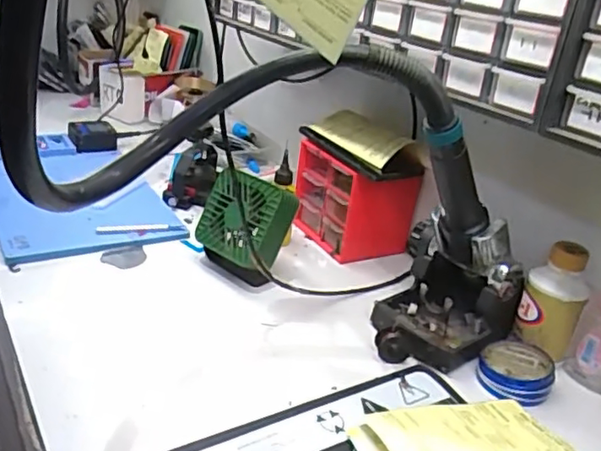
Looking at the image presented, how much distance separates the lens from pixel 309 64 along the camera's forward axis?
42.4cm

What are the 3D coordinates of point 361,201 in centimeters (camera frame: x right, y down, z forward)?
(6.7, -2.7, 69.0)

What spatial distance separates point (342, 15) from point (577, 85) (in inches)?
7.71

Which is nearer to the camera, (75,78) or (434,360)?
(434,360)

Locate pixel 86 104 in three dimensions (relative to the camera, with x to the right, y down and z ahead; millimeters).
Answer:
(-407, -229, 1106)

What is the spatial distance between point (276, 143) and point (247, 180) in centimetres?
36.6

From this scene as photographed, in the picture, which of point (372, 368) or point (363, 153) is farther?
point (363, 153)

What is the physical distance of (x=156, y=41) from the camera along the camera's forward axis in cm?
108.3

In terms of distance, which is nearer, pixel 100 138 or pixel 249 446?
pixel 249 446

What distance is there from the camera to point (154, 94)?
3.499 ft

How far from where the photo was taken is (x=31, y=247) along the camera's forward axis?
0.653 meters

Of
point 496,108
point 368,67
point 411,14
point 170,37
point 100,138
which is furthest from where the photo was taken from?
point 170,37

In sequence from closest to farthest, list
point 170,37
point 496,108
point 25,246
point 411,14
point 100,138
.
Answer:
point 496,108 < point 411,14 < point 25,246 < point 100,138 < point 170,37

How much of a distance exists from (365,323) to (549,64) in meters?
0.300

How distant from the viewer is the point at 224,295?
2.136ft

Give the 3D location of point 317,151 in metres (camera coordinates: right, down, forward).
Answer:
(0.019, -0.090, 0.734)

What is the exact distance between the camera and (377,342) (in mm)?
573

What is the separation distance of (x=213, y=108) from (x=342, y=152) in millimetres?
298

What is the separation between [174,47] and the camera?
106.1 centimetres

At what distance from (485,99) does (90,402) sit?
479mm

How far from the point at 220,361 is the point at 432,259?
23.7 centimetres

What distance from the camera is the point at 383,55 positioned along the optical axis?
430 millimetres

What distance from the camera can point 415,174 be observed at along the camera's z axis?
2.187ft
